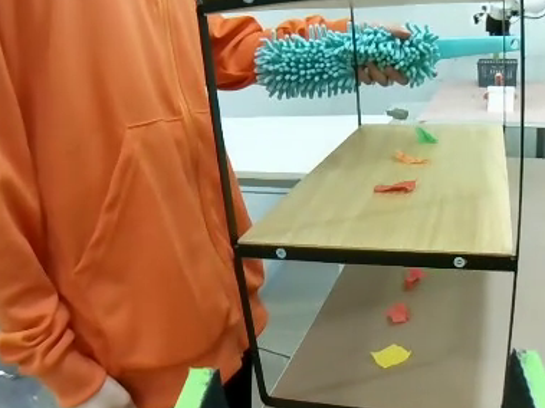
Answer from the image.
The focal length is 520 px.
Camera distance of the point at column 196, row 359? 0.574 metres
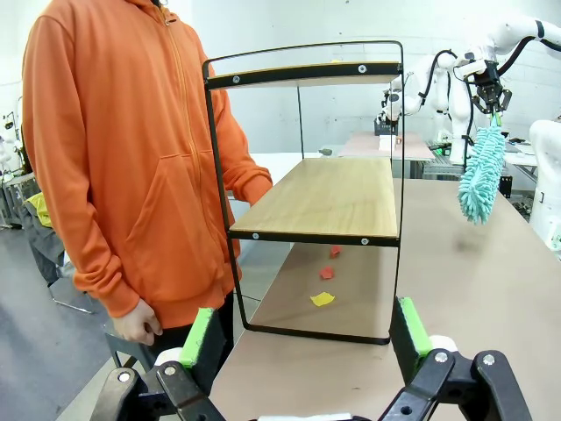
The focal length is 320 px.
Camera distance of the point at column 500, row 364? 0.081 metres
